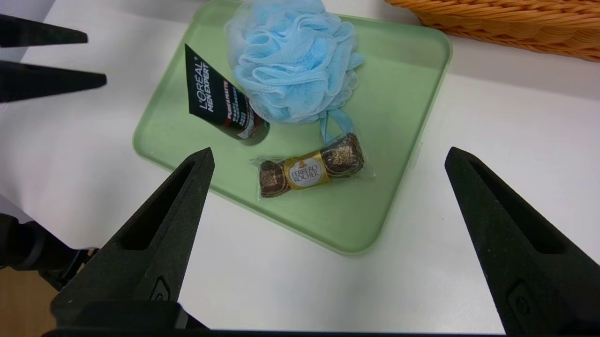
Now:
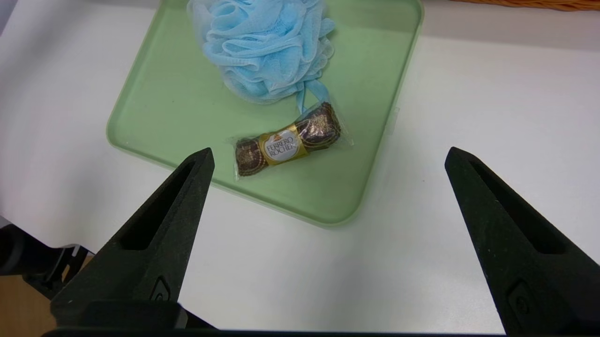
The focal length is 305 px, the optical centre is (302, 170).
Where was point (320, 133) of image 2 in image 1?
[344, 163]
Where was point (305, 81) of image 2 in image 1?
[328, 110]
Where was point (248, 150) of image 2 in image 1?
[273, 173]
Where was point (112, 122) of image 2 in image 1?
[138, 132]
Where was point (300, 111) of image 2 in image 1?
[323, 138]
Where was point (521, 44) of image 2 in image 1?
[548, 90]
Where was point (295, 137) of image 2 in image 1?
[319, 166]
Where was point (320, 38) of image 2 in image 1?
[347, 71]
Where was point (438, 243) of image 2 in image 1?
[454, 281]
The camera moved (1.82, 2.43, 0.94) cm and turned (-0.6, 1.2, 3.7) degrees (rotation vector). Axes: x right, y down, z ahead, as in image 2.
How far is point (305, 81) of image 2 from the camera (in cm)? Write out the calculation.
Same point in image 1: (328, 110)
Lens distortion: small
Without the rotation = (328, 110) rotated by (0.6, -1.2, -3.7) degrees = (318, 105)
Shift in y = 105 - 81 = 24 px
Pixels from centre = 105 - 170 = -65 px
Depth = (focal length * move down - pixels from centre * move ahead) / shift = (305 * 2.43 - (-65) * 0.94) / 24 = (741.15 - (-61.1)) / 24 = 802.25 / 24 = 33.4 cm
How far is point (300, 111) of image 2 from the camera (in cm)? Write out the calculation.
Same point in image 1: (323, 138)
Lens distortion: small
Without the rotation = (323, 138) rotated by (0.6, -1.2, -3.7) degrees = (314, 134)
Shift in y = 134 - 111 = 23 px
Pixels from centre = 134 - 170 = -36 px
Depth = (focal length * move down - pixels from centre * move ahead) / shift = (305 * 2.43 - (-36) * 0.94) / 23 = (741.15 - (-33.84)) / 23 = 774.99 / 23 = 33.7 cm
